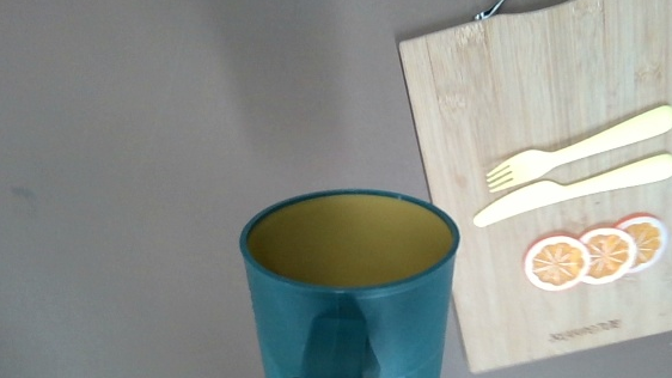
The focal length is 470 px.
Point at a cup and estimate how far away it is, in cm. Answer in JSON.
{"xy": [352, 267], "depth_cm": 22.1}
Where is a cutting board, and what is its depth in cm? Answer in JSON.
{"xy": [502, 85], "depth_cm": 36.8}
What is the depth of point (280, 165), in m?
0.409
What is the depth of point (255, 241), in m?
0.186
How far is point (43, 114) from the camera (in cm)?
38.8
